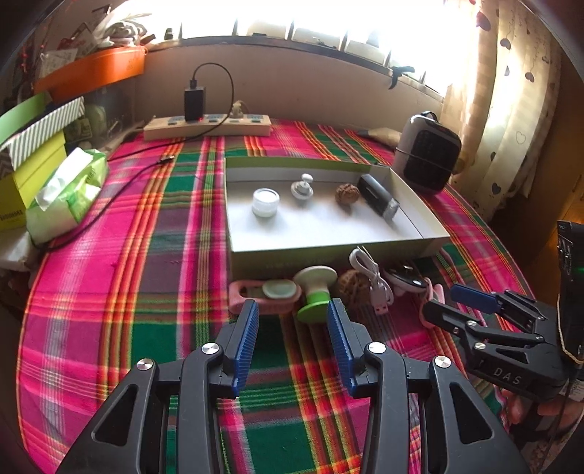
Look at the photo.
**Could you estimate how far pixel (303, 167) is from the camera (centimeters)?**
About 27 centimeters.

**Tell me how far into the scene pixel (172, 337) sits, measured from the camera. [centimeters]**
About 13 centimeters.

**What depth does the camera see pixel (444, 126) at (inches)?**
About 11 inches.

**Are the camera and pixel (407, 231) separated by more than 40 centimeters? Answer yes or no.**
No.

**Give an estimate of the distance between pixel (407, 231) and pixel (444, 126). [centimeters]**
About 21 centimeters.

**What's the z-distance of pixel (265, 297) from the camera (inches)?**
About 6 inches.

